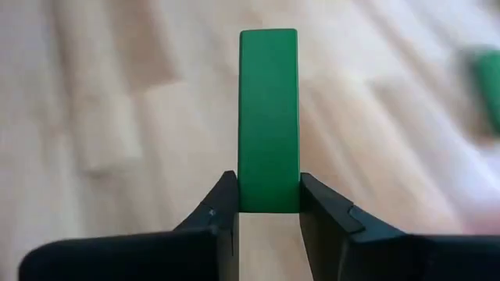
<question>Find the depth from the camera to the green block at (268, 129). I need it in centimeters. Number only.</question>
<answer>9.5</answer>
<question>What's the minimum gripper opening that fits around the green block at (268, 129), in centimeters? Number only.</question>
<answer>2.2</answer>
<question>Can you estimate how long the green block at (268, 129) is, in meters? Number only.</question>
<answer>0.070</answer>
